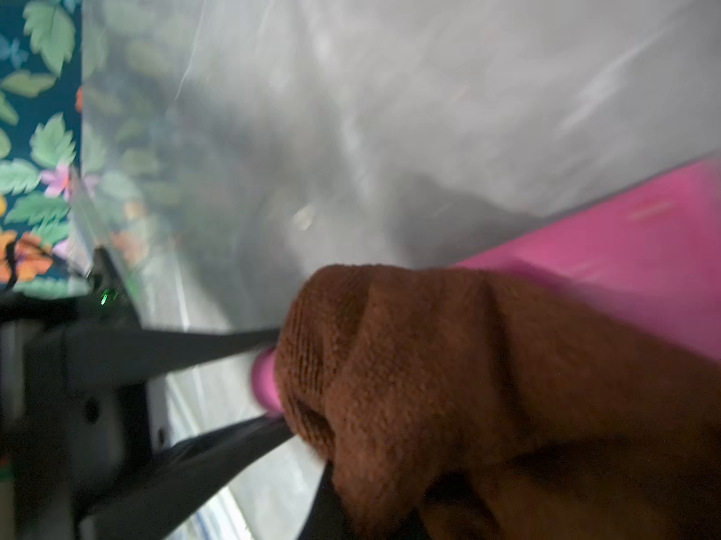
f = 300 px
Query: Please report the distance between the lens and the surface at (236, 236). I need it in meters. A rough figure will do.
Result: 0.18 meters or so.
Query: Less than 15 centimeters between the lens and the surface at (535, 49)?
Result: Yes.
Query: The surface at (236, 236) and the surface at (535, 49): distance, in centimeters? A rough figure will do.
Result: Around 16 centimeters.
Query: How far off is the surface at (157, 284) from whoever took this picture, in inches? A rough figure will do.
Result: I'd say 11 inches.
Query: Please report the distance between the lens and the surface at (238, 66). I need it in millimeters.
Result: Around 160 millimeters.
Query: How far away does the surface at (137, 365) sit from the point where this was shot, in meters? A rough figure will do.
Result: That's 0.11 meters.
